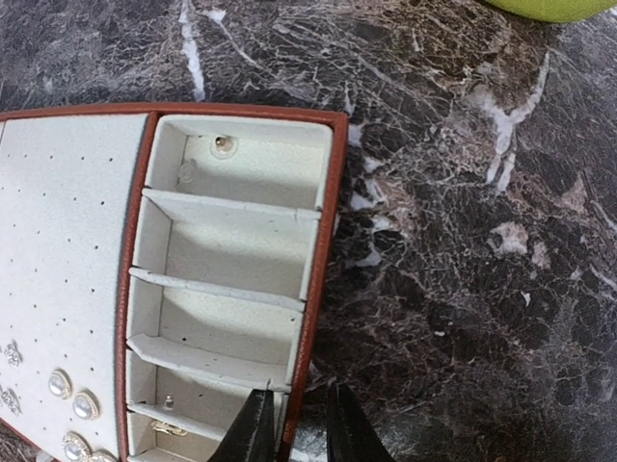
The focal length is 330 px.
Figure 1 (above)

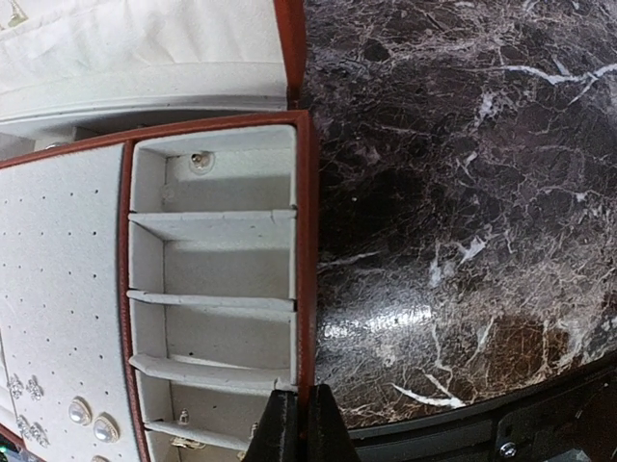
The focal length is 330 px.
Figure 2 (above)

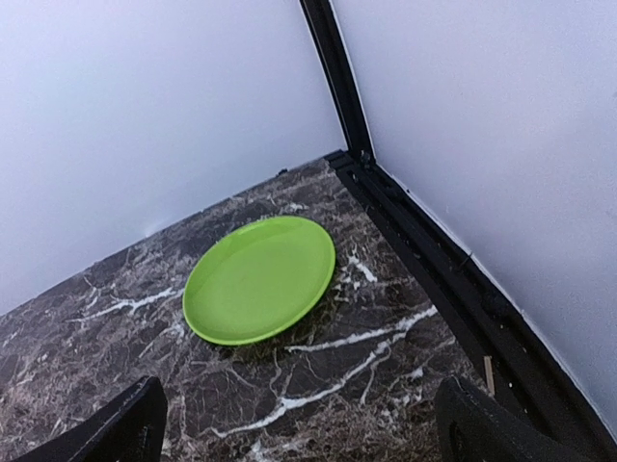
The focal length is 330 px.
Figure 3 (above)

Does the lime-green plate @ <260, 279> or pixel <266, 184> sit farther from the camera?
Pixel <266, 184>.
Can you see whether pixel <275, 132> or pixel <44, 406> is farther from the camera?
Pixel <275, 132>.
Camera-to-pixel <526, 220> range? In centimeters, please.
19.6 centimetres.
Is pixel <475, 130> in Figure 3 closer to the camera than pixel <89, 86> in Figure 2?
No.
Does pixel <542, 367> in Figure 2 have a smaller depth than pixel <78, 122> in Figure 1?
No.
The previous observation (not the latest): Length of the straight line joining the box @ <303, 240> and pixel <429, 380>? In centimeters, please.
16.3 centimetres.
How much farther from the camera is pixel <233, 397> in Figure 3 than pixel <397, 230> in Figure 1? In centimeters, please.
11.9 centimetres.
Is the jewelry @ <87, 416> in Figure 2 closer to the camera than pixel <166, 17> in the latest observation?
Yes.
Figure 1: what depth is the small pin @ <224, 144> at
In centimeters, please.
10.5 centimetres.
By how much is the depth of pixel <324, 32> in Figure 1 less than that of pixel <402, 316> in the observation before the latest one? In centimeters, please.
7.8 centimetres.
